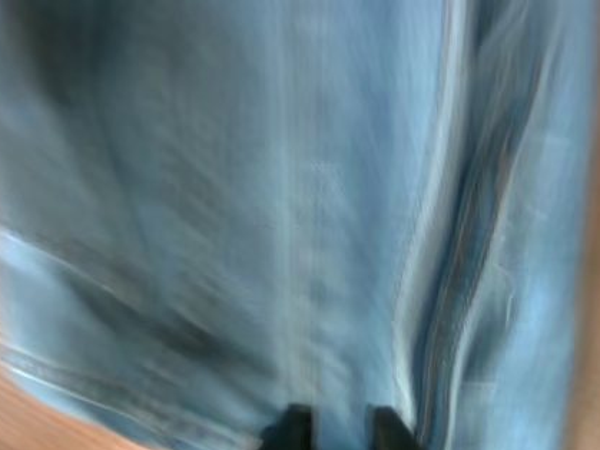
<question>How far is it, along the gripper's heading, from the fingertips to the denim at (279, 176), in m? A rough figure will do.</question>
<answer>0.09 meters</answer>
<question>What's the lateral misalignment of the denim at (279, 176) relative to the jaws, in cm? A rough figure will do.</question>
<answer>left 2 centimeters</answer>
